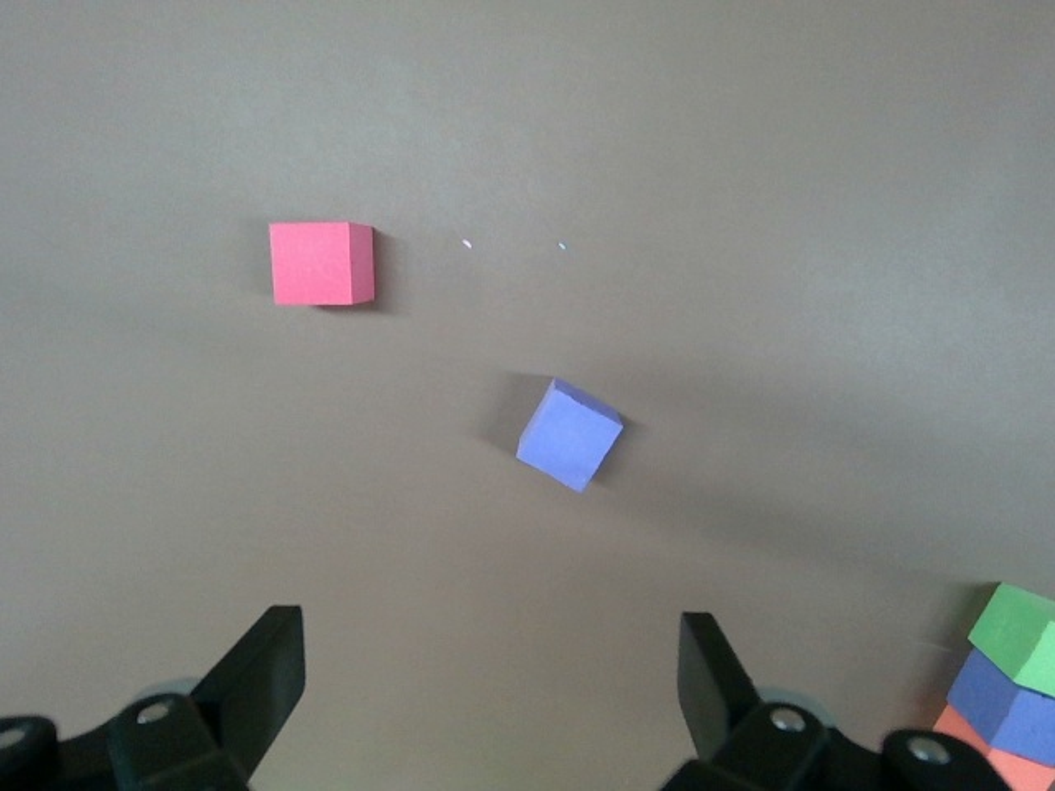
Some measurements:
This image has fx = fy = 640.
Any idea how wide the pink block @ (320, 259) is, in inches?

Roughly 2.9 in.

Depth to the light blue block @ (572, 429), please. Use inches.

Roughly 19.0 in.

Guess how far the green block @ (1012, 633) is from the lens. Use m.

Roughly 0.526 m.

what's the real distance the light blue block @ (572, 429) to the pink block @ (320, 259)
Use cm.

Roughly 22.3 cm.

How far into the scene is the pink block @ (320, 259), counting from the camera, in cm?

Roughly 46.3 cm.

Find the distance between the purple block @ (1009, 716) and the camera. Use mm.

Roughly 512 mm.

